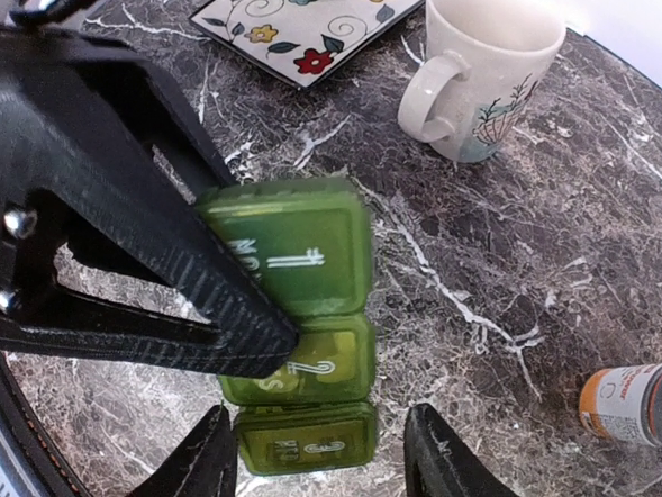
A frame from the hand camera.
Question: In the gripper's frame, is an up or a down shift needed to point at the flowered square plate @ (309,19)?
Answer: up

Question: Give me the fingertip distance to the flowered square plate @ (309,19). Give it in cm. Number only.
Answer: 40.1

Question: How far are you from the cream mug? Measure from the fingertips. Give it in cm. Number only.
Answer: 19.8

